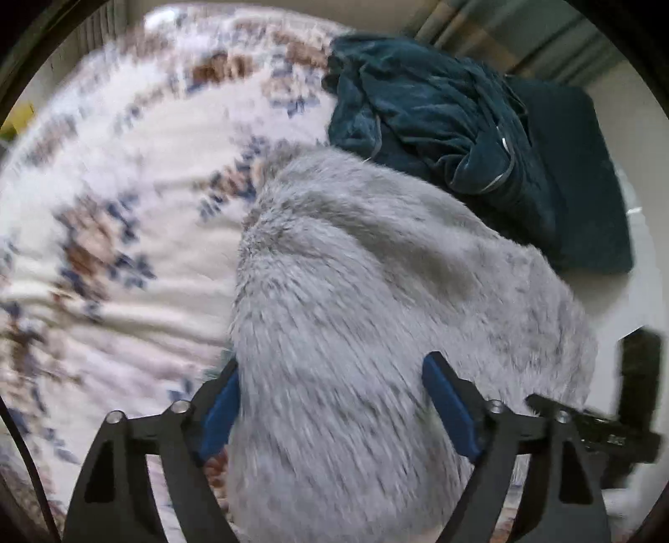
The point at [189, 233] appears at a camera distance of thirty-three centimetres.
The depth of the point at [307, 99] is forty-eight centimetres.
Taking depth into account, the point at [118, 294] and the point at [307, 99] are fifty-five centimetres apart.
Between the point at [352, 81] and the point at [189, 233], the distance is fifty centimetres.
